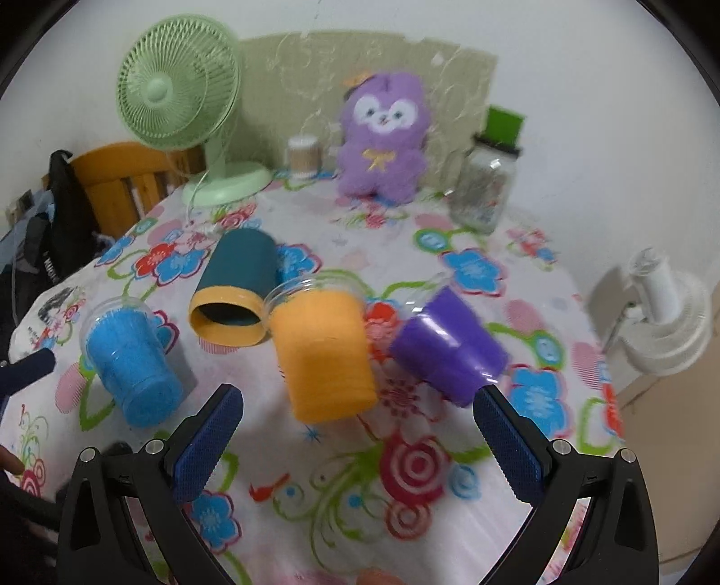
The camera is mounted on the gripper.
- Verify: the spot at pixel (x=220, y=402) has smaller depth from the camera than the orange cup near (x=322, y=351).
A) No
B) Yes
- B
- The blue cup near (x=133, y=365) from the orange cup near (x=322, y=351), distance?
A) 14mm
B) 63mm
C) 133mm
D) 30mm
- C
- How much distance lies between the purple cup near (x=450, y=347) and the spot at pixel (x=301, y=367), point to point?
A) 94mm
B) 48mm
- A
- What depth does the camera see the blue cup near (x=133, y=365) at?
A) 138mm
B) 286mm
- A
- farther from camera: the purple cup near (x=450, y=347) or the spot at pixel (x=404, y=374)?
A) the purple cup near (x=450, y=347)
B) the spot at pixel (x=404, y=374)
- B
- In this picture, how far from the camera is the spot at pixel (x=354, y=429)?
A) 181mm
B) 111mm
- A
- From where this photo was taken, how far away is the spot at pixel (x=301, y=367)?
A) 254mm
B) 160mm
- B
